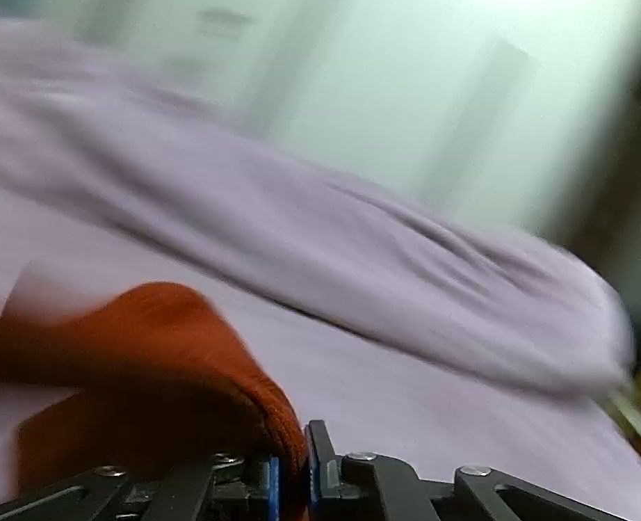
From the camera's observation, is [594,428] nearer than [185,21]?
Yes

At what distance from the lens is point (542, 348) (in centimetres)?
83.7

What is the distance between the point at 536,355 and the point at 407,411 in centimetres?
34.8

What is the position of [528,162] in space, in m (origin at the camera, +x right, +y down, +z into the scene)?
(0.902, -0.437, 2.119)

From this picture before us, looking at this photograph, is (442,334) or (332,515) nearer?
(332,515)

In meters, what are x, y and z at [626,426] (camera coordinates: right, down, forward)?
(1.340, 0.678, 1.898)

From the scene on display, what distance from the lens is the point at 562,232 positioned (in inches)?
139.43

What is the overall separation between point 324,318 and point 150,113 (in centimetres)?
45.0

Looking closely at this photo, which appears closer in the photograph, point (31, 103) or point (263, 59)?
point (31, 103)

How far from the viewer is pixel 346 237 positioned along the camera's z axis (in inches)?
34.39

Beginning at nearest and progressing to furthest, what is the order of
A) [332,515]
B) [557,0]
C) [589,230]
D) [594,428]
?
[332,515], [594,428], [557,0], [589,230]

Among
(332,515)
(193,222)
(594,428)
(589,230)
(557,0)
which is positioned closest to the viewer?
(332,515)

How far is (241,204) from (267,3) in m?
1.504

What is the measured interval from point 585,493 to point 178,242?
65.4cm

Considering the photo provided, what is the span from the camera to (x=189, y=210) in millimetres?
695

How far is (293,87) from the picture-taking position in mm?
2017

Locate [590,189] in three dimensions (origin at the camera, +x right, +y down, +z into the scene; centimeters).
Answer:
(201.5, -56.5, 351.6)

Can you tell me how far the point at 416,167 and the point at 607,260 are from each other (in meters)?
1.828

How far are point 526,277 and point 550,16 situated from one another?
1.560 m

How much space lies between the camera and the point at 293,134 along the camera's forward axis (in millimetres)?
2074

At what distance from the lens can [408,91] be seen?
2032 millimetres

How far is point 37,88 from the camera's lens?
0.717 meters

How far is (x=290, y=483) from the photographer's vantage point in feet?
0.378
